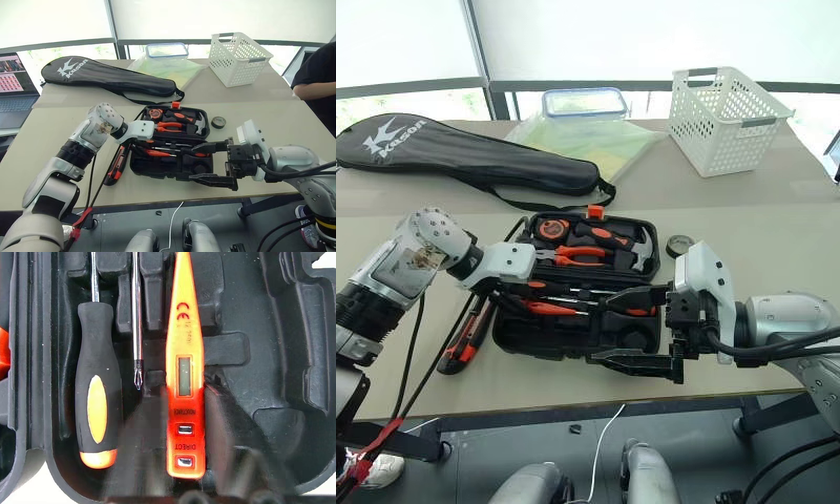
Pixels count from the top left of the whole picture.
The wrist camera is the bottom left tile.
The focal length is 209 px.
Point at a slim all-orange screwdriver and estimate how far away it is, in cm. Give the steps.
Pixel: (185, 367)
Endpoints: (166, 365), (203, 365)
Span in pixels = 203 - 166 = 37 px
Actual span ≈ 1.6 cm
Distance = focal length × actual span / span in pixels = 209 × 1.6 / 37 = 9.0 cm
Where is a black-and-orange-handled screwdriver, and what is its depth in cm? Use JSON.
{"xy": [97, 404], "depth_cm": 9.8}
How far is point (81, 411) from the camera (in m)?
0.098
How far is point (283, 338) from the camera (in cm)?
11.6
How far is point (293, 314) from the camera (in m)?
0.109
